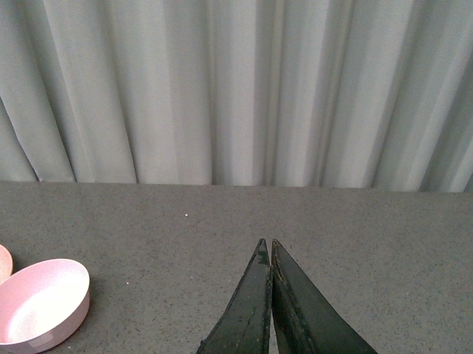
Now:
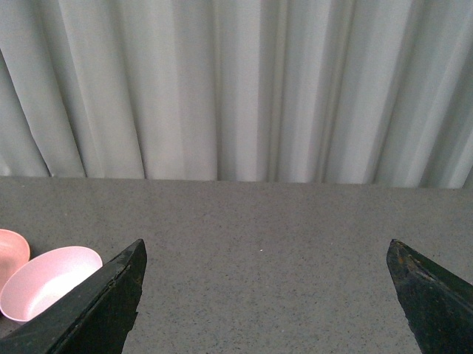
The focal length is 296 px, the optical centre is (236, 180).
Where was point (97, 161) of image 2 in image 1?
[87, 165]
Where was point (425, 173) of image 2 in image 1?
[425, 176]
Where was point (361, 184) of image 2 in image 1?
[360, 188]
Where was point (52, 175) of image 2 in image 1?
[39, 179]
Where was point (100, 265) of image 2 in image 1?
[88, 279]
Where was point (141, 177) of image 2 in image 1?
[133, 181]
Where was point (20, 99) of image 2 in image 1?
[3, 102]
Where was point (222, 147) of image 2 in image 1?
[217, 151]
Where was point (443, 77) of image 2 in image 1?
[444, 79]
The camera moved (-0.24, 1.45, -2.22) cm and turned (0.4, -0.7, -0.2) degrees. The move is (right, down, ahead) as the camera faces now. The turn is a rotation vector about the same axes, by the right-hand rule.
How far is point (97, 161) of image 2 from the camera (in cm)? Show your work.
Match in image 1: (87, 165)
Lens distortion: small
Corrected for the turn = (87, 165) rotated by (-0.4, 0.7, 0.2) degrees = (92, 167)
Shift in y = 167 − 161 = 6 px, too small to triangulate
Depth by eye ≈ 68.7 cm
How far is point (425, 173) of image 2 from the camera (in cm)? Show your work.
Match in image 1: (425, 176)
Lens distortion: small
Corrected for the turn = (425, 176) rotated by (-0.4, 0.7, 0.2) degrees = (430, 179)
Shift in y = 179 − 173 = 6 px, too small to triangulate
Depth by eye ≈ 70.0 cm
